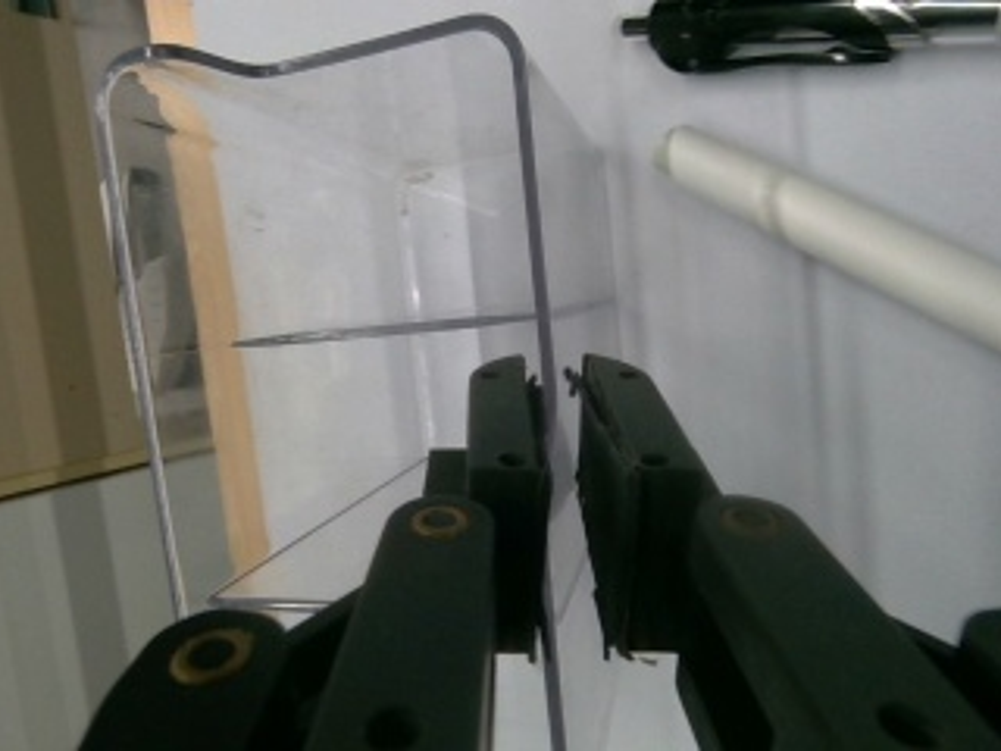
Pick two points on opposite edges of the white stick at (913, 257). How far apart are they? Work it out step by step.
Actual span ≈ 1.3 cm
Opposite edges: (895, 296), (926, 231)
Span in pixels = √((926 - 895)² + (296 - 231)²) = 72 px
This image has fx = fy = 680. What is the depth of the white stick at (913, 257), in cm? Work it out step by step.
Depth = focal length × actual span / span in pixels = 680 × 1.3 / 72 = 12.3 cm
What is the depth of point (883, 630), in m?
0.06
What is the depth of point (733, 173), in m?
0.14
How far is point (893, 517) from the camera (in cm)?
14.1
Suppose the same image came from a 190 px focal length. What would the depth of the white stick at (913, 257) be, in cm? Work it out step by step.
Depth = focal length × actual span / span in pixels = 190 × 1.3 / 72 = 3.4 cm
